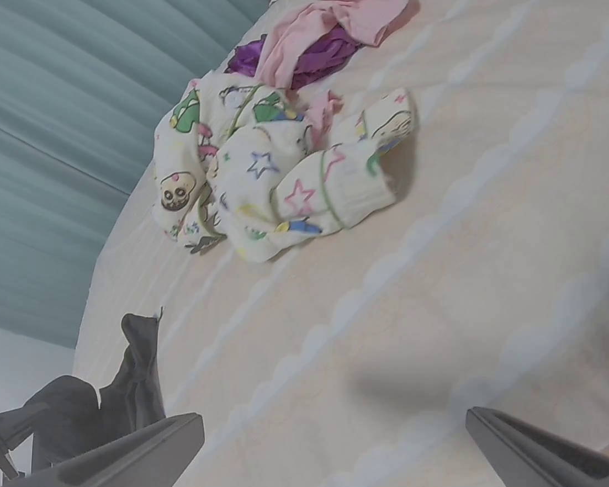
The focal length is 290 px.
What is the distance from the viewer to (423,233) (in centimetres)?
14.4

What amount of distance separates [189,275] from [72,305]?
2.321 metres

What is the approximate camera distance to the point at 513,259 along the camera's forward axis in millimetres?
105

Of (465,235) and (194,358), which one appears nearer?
(465,235)

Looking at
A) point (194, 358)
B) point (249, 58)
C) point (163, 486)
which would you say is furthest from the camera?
point (249, 58)

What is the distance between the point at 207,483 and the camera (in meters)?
0.173

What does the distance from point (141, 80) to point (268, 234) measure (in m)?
1.608

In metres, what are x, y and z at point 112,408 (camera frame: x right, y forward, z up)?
(-0.270, 0.315, -0.218)

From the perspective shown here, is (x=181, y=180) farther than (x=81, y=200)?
No

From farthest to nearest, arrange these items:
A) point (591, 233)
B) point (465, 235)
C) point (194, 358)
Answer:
point (194, 358)
point (465, 235)
point (591, 233)

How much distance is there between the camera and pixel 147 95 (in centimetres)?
134.7

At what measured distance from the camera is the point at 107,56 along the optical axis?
3.766ft

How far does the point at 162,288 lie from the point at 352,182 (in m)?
0.354

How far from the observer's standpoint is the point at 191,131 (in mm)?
258

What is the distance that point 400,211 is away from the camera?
0.529ft

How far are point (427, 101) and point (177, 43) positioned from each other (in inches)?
62.66

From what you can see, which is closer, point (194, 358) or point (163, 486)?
point (163, 486)

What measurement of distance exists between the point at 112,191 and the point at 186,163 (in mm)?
1681

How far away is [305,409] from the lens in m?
0.147

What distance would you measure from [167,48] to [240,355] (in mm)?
1635

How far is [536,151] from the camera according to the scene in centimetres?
11.4

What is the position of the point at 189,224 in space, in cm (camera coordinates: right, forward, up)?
(-12.2, 29.6, 2.1)

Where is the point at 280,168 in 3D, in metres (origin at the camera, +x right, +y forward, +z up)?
(-0.017, 0.202, 0.053)
